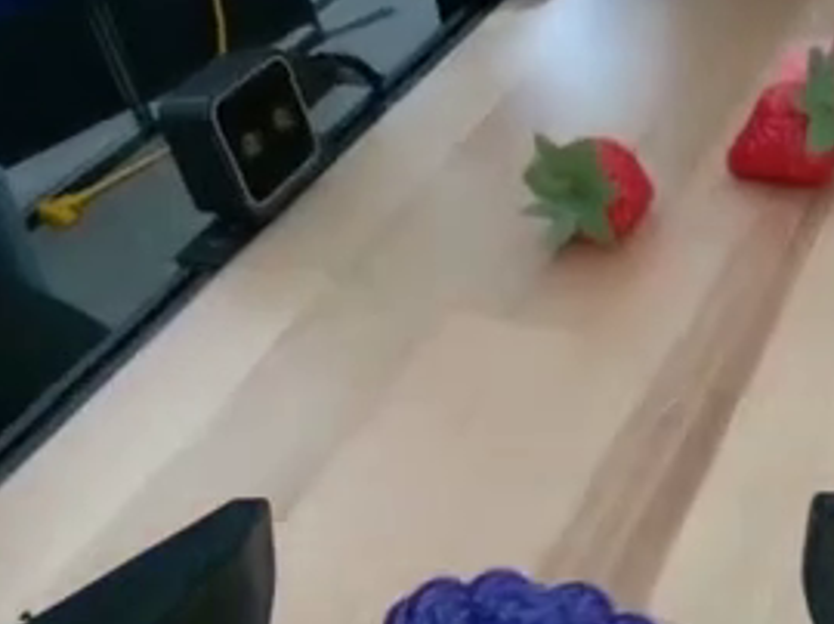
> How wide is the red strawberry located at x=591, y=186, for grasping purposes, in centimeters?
About 3.7 centimeters
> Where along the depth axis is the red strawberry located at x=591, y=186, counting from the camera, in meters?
About 0.295 meters
